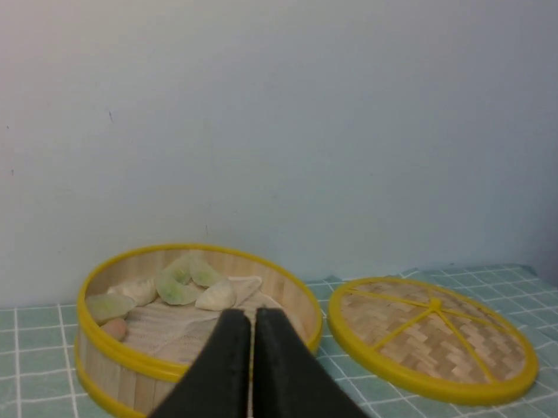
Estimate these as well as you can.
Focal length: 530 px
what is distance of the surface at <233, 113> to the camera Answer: It's roughly 25.7 in from the lens.
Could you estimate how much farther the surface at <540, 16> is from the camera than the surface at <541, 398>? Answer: 7.2 in behind.
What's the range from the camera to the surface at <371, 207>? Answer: I'd estimate 31.9 in.
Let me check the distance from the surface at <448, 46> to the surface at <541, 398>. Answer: 18.4 in or so.
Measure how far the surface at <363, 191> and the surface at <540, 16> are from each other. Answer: Straight line: 14.4 in.
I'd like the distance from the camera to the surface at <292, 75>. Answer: Approximately 26.4 in.
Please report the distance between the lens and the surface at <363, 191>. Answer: Depth: 31.2 in.
